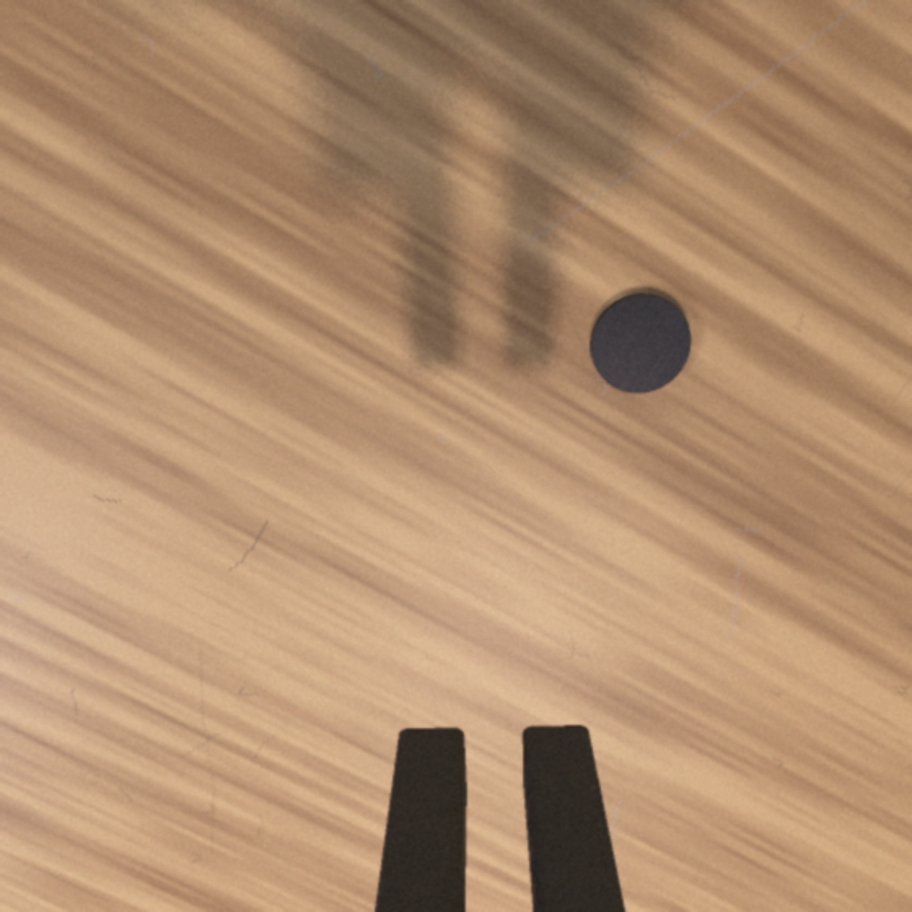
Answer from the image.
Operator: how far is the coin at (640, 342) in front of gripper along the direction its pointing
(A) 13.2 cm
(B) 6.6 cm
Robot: (B)
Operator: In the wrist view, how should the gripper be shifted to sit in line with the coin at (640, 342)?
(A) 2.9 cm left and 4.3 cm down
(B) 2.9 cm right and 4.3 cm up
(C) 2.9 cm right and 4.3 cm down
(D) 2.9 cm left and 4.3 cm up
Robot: (B)
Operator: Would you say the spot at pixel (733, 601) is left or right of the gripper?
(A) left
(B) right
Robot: (B)
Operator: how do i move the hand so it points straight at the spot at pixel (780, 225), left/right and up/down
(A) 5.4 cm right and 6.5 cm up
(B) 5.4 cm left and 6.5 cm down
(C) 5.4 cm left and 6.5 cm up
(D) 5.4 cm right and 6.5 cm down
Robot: (A)
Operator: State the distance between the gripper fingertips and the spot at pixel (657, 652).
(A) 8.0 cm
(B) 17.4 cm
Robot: (A)
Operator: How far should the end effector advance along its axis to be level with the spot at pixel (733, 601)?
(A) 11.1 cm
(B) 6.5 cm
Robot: (B)
